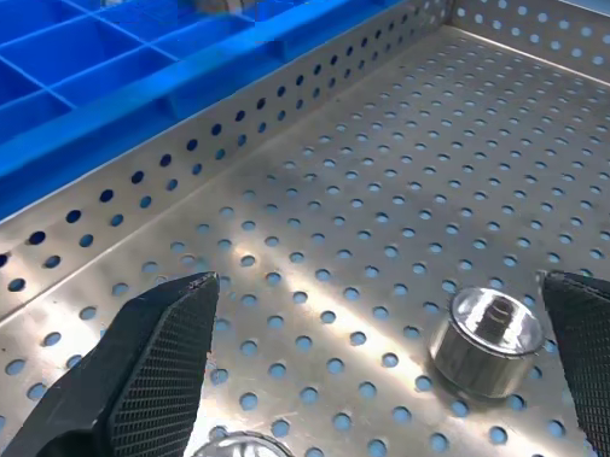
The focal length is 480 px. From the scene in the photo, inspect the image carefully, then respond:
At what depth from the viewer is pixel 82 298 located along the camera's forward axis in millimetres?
219

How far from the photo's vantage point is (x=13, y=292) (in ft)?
0.677

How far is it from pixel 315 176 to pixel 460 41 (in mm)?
212

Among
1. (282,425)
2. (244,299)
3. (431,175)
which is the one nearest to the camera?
(282,425)

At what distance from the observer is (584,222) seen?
25.9cm

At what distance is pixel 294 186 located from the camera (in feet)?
0.893

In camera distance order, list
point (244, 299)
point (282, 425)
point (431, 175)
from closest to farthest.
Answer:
1. point (282, 425)
2. point (244, 299)
3. point (431, 175)

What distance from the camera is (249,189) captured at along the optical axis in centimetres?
26.9

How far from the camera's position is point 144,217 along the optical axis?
0.803ft

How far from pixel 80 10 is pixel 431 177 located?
0.803 feet

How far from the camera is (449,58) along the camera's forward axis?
0.375m

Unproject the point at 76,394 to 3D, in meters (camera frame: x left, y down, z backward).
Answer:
(0.028, 0.021, -0.060)

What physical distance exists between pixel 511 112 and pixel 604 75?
101 mm

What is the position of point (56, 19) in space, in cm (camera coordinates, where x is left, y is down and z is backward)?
(16.7, -14.0, -32.9)

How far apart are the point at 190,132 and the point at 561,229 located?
7.92 inches

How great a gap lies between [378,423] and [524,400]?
61mm

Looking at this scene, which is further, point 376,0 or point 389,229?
point 376,0

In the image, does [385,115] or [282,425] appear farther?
[385,115]

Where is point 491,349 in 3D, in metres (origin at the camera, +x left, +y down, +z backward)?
(-0.066, 0.043, -0.169)

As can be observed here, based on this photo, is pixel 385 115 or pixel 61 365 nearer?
pixel 61 365

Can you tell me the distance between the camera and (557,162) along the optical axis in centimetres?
29.4

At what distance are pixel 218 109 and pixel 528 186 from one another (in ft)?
0.597

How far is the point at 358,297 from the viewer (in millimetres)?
224
